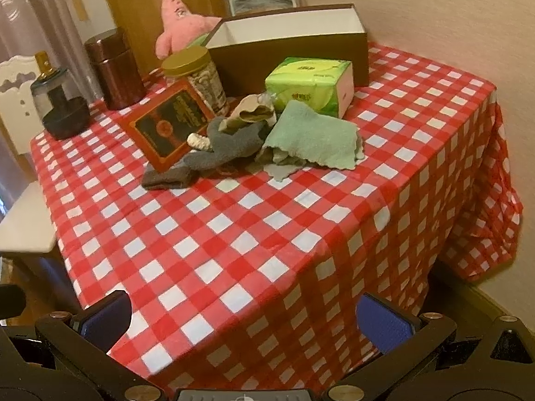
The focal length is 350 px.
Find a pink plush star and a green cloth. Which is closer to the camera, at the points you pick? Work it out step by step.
Pink plush star: at (182, 24), depth ≈ 81.1 cm
Green cloth: at (311, 136), depth ≈ 49.1 cm
Compare the depths: 49.1 < 81.1
Closer to the camera: green cloth
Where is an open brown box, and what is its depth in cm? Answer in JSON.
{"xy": [290, 38], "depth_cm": 59.3}
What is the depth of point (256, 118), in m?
0.509
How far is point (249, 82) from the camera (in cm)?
68.1
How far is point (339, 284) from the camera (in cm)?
44.6
